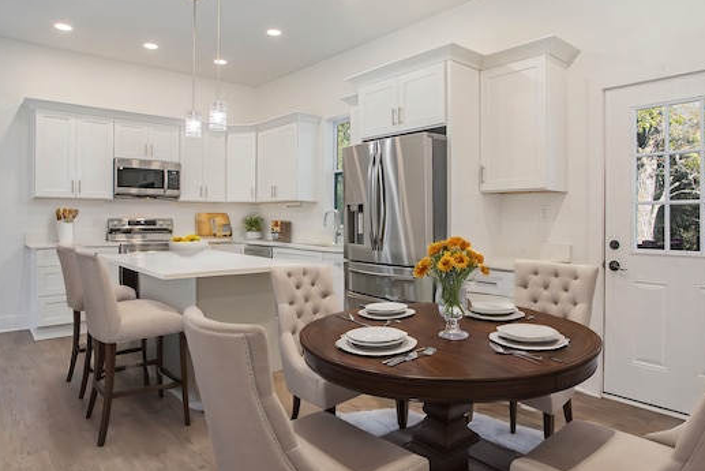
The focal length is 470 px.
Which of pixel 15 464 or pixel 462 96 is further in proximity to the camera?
pixel 462 96

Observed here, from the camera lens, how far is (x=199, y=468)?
2.29 m

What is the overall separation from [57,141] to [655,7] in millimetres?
5566

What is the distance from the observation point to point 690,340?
9.35 ft

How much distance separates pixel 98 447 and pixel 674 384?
336 cm

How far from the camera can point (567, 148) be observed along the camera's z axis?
3397 millimetres

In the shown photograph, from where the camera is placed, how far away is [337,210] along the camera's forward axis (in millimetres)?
5440

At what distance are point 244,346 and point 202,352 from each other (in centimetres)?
16

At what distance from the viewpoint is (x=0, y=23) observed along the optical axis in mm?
4610

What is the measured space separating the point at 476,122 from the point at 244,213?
161 inches

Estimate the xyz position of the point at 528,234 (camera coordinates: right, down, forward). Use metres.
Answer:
(1.37, -0.01, 3.64)

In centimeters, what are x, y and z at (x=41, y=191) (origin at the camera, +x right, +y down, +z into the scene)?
(-331, -47, 498)

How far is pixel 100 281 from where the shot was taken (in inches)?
100

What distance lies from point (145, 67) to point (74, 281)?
3.65 m

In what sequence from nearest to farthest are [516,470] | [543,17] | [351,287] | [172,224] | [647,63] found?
[516,470] → [647,63] → [543,17] → [351,287] → [172,224]

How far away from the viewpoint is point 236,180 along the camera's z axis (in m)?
6.30

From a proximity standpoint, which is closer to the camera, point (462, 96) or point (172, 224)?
point (462, 96)

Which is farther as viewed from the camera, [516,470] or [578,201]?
[578,201]

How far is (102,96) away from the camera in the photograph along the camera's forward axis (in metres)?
5.61

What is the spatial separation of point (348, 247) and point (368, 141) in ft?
3.18

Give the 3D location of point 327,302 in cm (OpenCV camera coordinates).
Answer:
(-14, 38, 265)

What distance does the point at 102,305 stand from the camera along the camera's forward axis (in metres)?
2.56

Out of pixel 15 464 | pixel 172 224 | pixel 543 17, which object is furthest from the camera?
pixel 172 224
